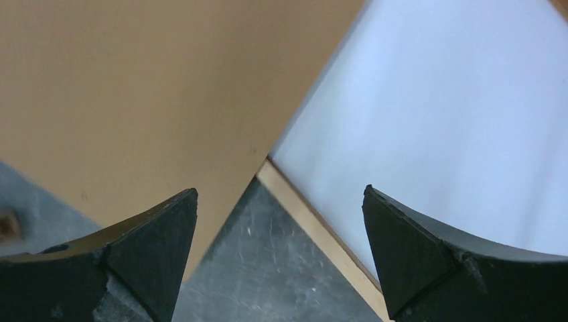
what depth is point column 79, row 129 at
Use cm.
25.2

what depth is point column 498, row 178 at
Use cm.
27.2

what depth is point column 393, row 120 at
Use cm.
26.8

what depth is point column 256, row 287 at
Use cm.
26.3

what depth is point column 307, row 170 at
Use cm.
26.4

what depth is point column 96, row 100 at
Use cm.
25.3

